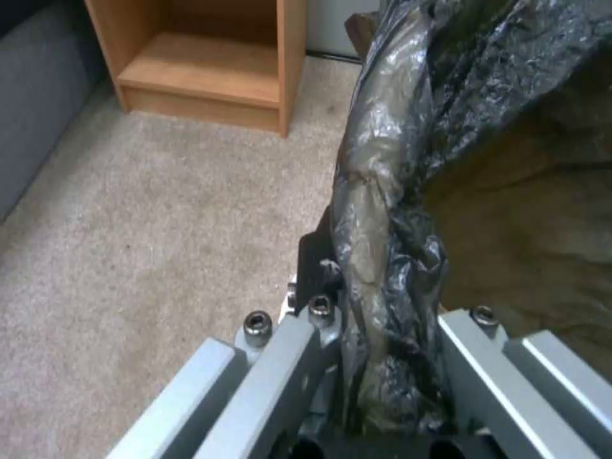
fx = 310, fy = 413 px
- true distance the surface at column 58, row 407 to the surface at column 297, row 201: 40.5 cm
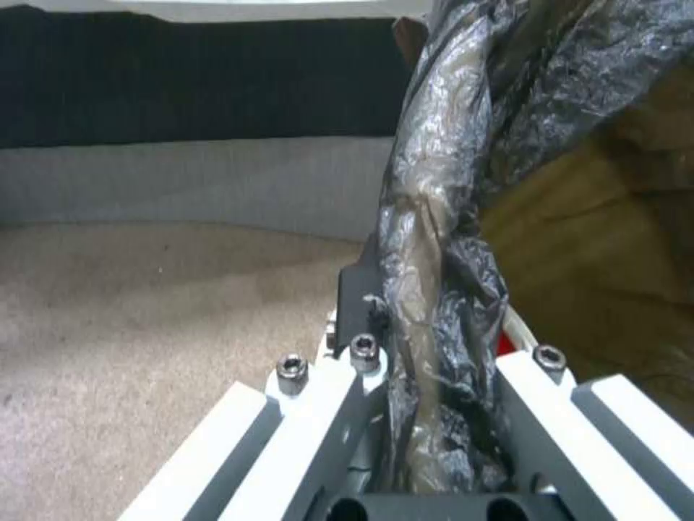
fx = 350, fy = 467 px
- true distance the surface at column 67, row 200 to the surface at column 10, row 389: 23.3 cm
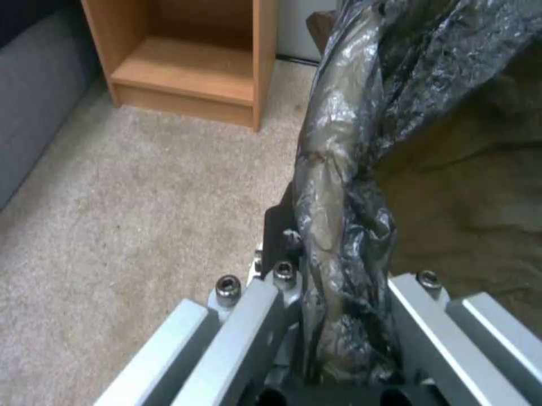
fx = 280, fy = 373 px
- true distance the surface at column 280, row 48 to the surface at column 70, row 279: 73.1 cm
